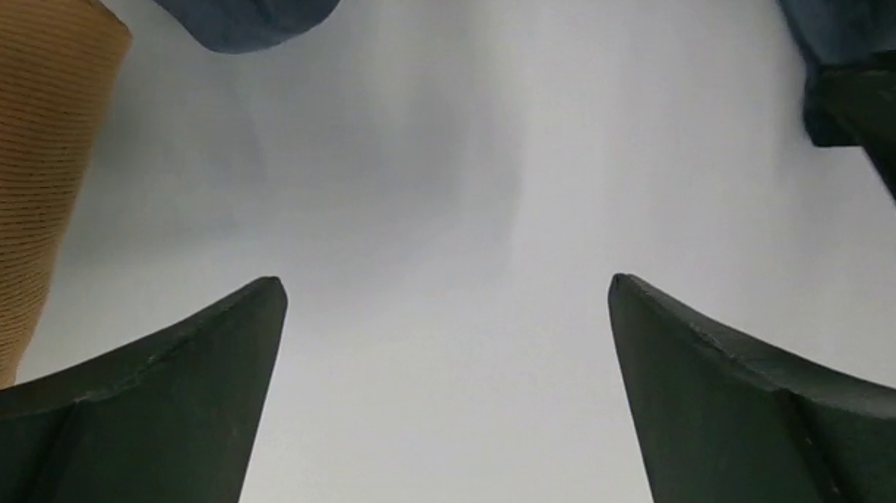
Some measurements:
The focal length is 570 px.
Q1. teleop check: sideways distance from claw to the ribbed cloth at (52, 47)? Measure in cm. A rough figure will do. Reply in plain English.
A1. Roughly 8 centimetres to the left for the ribbed cloth at (52, 47).

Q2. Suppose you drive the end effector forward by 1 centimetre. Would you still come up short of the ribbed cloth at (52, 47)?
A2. Yes.

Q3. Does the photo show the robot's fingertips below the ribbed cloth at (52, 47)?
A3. Yes.

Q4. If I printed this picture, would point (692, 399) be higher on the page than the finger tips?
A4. No.

